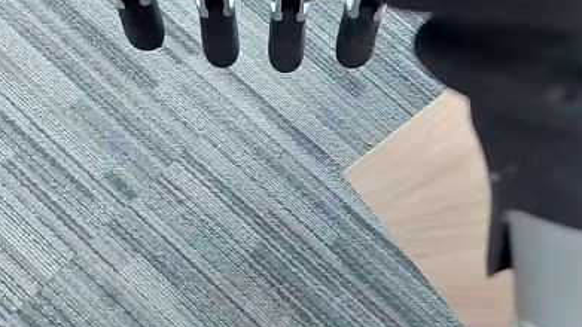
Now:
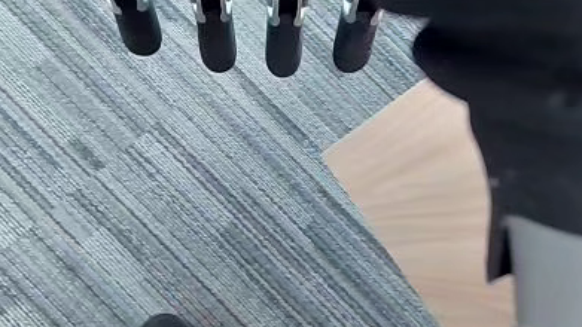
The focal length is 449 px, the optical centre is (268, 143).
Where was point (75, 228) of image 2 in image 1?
[112, 256]
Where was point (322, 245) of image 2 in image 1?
[349, 261]
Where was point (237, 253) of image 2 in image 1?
[267, 272]
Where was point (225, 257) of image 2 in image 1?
[256, 277]
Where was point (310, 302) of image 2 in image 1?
[341, 318]
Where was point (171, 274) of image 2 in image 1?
[205, 296]
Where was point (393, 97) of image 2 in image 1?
[411, 113]
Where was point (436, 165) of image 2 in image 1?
[455, 177]
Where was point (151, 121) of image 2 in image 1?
[178, 150]
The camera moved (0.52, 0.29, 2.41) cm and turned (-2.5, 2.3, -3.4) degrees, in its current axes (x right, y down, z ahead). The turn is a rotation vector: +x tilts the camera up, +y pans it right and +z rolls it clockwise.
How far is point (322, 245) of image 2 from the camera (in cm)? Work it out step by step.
In image 1: (349, 261)
Lens distortion: small
Without the rotation = (349, 261) rotated by (2.5, -2.3, 3.4) degrees = (323, 244)
Shift in x = 323 - 322 = 1 px, too small to triangulate
Depth by eye ≈ 56.5 cm
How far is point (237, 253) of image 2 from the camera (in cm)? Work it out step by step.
In image 1: (267, 272)
Lens distortion: small
Without the rotation = (267, 272) rotated by (2.5, -2.3, 3.4) degrees = (242, 250)
Shift in x = 242 - 237 = 5 px, too small to triangulate
Depth by eye ≈ 53.9 cm
